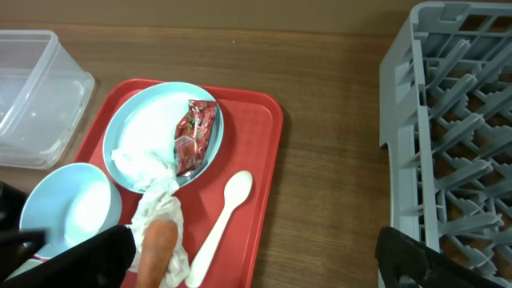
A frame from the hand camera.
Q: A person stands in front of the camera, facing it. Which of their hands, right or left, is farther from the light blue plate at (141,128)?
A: Left
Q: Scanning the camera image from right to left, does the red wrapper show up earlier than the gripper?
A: No
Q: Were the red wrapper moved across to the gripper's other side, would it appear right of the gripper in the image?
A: Yes
